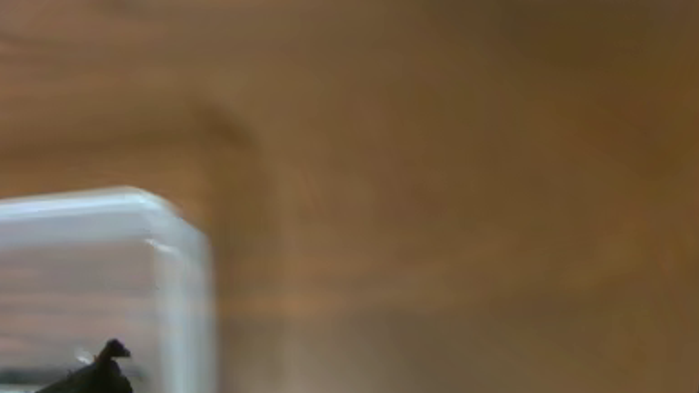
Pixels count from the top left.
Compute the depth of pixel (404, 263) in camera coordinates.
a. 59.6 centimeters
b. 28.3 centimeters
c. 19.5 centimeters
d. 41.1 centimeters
d
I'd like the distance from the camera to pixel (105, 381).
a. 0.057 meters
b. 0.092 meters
b
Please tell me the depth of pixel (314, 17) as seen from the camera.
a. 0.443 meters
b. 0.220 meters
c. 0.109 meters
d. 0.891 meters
a
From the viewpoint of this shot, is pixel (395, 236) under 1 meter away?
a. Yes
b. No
a
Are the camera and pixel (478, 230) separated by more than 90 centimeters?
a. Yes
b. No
b
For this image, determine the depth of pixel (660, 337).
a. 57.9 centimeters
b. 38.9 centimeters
b
